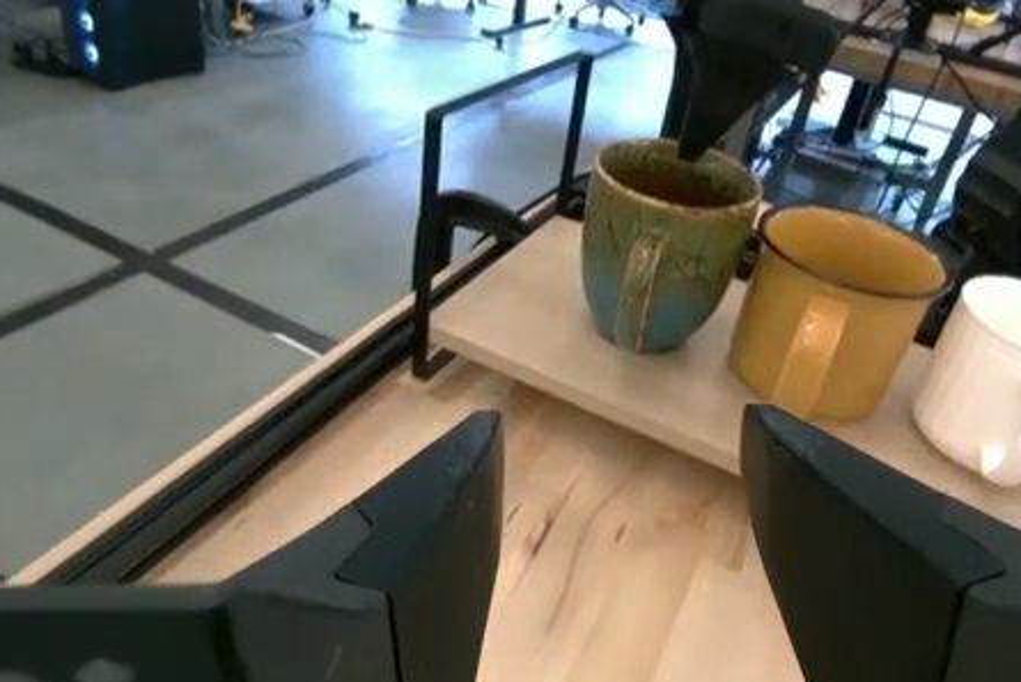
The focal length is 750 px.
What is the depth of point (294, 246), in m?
2.13
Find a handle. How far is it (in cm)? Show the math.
Location: (638, 288)
Edge pixels: (625, 348), (649, 234)
Span in pixels = sqrt((649 - 625)^2 + (348 - 234)^2) = 116 px
Real span: about 7.1 cm
Depth = focal length * real span / span in pixels = 750 * 7.1 / 116 = 45.9 cm
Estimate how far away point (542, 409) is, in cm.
48.3
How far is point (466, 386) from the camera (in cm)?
48.9
